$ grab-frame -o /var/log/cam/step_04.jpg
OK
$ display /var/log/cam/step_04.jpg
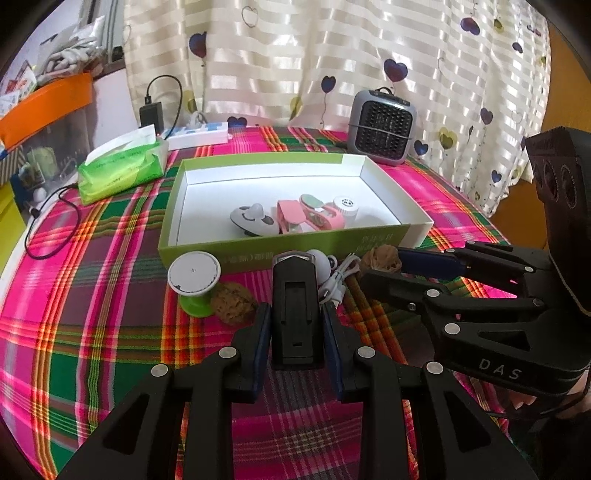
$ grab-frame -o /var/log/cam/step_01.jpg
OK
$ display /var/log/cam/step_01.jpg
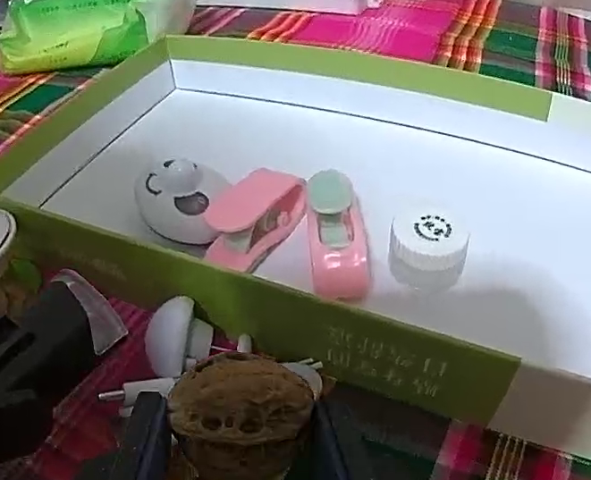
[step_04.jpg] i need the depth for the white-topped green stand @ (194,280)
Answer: 4.9 inches
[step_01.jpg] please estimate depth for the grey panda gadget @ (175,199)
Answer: 7.8 inches
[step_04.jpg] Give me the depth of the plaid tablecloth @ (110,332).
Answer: 4.6 inches
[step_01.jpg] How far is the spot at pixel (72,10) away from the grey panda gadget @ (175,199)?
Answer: 9.9 inches
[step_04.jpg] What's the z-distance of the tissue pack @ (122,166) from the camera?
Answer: 8.9 inches
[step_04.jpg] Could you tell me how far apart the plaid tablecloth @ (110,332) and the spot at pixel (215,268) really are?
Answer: 3.9 inches
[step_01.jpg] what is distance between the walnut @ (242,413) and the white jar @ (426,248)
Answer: 3.7 inches
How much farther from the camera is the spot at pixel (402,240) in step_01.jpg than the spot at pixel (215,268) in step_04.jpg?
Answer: 1.8 inches
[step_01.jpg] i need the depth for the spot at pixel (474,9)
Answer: 16.5 inches
